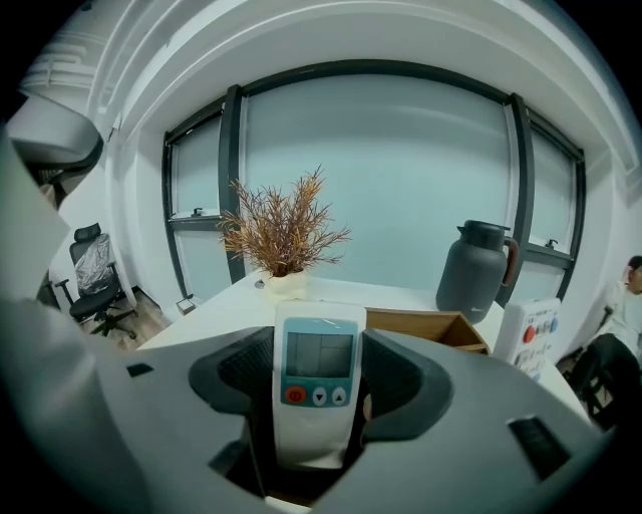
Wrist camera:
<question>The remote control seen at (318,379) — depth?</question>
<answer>approximately 7.4 cm</answer>
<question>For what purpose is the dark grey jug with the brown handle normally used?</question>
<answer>Holding and pouring drinks.</answer>
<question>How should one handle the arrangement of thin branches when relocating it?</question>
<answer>Grasp the vase at its base firmly and keep it upright, avoiding contact with the delicate branches.</answer>
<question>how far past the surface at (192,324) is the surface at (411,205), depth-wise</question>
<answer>approximately 39.0 cm</answer>
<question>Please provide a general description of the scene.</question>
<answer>A gripper holds a white and teal handheld device with a small screen in front of a white table. On the table are a dark jug, a brown open box and a vase of reddish-brown branches, with large frosted windows behind. An office chair is visible on the left, and a seated person is partly visible on the right.</answer>
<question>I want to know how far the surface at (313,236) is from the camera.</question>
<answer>approximately 29.1 cm</answer>
